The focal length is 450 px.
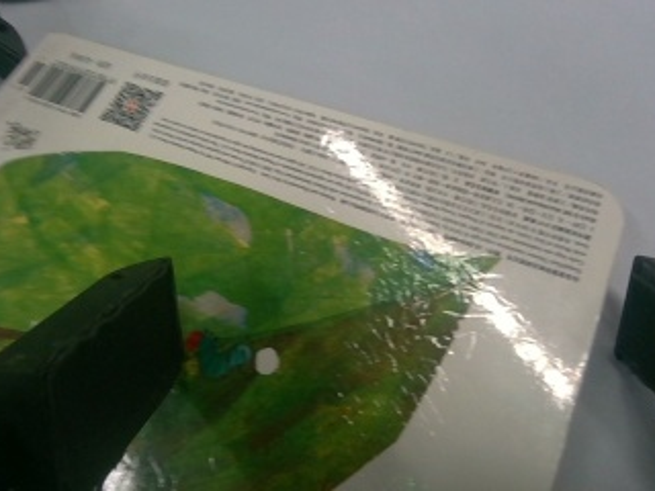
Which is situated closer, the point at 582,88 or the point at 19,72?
the point at 582,88

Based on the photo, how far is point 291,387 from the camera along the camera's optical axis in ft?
0.338

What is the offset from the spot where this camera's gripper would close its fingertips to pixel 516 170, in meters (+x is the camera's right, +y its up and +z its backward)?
(0.033, 0.026, -0.001)

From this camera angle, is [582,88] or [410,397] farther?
[582,88]

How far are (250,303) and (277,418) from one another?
2.9cm

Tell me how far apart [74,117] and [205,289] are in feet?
0.265

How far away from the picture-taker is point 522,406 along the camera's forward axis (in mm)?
91

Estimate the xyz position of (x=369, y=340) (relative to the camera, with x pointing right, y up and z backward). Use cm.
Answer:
(1.0, -2.2, -10.3)

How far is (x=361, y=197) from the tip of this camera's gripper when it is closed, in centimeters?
2.2

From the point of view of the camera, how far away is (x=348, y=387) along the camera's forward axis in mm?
100

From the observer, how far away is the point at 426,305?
10.3 centimetres

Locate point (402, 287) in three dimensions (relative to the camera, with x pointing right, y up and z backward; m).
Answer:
(0.018, -0.010, -0.107)

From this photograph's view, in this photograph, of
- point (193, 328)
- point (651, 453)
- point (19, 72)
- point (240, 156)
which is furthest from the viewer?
point (19, 72)

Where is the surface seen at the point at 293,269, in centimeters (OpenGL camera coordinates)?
(-0.8, -0.6, -11.5)

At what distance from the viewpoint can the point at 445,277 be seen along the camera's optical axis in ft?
0.345

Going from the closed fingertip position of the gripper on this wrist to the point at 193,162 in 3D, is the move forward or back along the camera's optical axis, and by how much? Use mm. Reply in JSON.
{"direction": "forward", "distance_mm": 22}

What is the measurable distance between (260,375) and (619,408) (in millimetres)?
78

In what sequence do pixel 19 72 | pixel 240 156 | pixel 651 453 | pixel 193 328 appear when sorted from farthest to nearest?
pixel 19 72 → pixel 240 156 → pixel 193 328 → pixel 651 453

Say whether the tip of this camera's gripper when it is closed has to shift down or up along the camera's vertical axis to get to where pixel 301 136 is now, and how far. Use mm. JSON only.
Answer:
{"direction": "up", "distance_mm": 38}

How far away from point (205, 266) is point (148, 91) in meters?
0.069

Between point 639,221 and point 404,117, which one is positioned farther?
point 404,117

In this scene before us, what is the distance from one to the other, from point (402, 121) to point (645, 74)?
6.8cm

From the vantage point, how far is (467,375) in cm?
9.6

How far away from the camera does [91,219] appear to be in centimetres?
13.2

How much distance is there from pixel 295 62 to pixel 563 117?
0.085 meters

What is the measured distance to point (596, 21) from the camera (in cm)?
12.7

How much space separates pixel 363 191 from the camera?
119 mm
